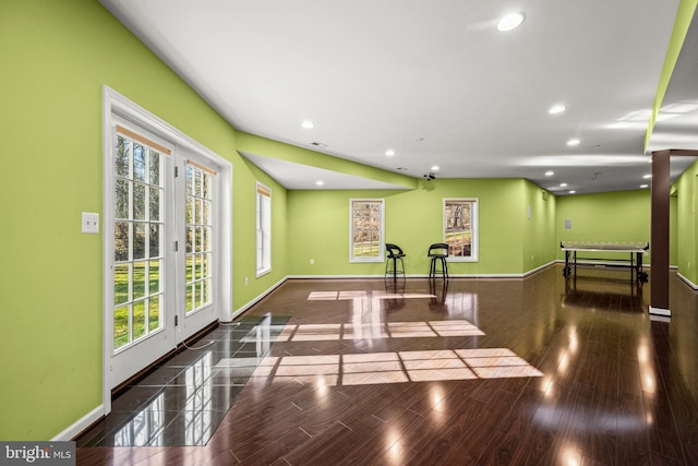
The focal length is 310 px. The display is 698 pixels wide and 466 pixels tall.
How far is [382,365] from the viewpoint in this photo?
280cm

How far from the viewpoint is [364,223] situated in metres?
8.17

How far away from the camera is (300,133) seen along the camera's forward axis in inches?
178

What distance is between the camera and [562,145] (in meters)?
5.08

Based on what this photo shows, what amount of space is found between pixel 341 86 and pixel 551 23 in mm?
1759

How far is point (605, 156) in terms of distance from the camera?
5.78 meters

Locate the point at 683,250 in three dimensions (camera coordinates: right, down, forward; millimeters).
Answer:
(7692, 402, 7082)

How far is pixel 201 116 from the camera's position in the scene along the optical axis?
11.0ft

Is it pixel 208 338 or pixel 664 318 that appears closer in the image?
pixel 208 338

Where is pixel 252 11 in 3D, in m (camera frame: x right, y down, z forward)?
(-0.63, -1.45, 2.02)

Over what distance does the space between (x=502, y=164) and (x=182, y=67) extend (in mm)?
6048

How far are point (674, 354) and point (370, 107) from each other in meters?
3.99

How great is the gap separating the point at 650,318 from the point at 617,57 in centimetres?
366

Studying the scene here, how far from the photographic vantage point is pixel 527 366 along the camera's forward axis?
2.75m

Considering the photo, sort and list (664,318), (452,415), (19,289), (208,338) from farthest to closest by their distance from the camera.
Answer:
(664,318)
(208,338)
(452,415)
(19,289)

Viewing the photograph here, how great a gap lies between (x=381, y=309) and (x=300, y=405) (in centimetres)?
282

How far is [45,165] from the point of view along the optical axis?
1632 mm

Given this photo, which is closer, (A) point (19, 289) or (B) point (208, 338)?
(A) point (19, 289)

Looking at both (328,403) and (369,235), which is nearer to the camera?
(328,403)

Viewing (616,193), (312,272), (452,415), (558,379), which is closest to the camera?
(452,415)

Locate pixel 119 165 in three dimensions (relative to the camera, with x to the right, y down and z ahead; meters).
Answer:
(-1.78, -0.52, 2.39)

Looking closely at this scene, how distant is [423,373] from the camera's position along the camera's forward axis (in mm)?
2615

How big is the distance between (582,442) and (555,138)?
4.34 metres
